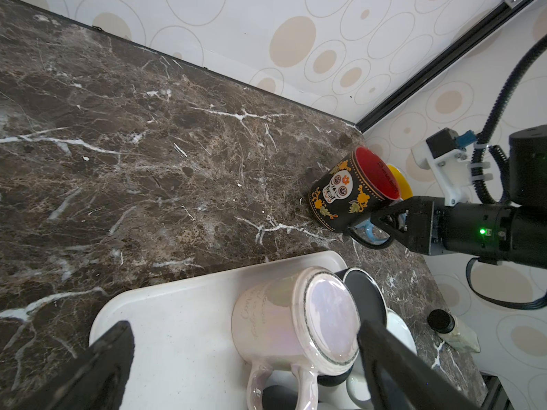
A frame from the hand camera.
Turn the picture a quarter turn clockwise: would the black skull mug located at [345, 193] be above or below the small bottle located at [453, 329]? Above.
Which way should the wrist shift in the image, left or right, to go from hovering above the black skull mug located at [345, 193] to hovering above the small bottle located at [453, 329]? Right.
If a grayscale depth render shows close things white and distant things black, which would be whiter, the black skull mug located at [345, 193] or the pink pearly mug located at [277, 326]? The pink pearly mug.
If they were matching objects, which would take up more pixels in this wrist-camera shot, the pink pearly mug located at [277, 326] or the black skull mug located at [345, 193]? The pink pearly mug.
